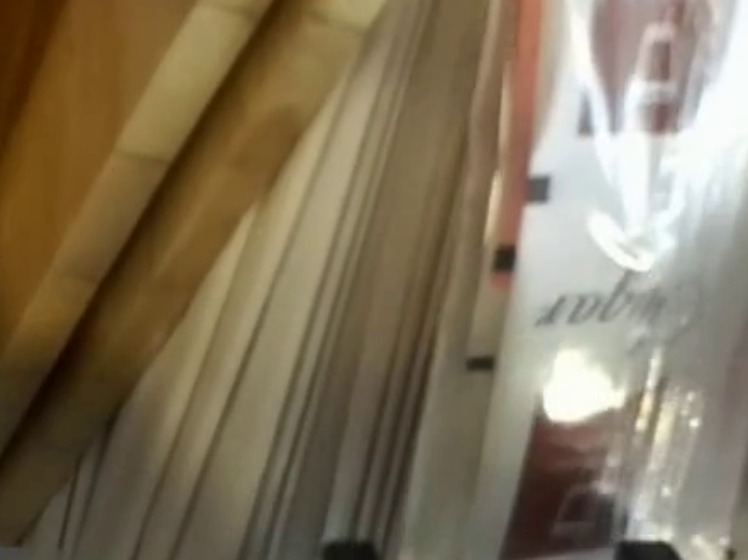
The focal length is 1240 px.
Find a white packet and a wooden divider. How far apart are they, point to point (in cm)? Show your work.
White packet: at (627, 249), depth ≈ 15.0 cm
Wooden divider: at (190, 181), depth ≈ 16.0 cm
Difference in the image plane ≈ 5.5 cm
Depth difference = 16.0 - 15.0 = 1.0 cm
Total distance = √(difference in the image plane² + depth difference²) = √(5.5² + 1.0²) = 5.6 cm
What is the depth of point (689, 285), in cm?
15.8
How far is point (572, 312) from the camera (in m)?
0.15
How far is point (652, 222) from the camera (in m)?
0.15
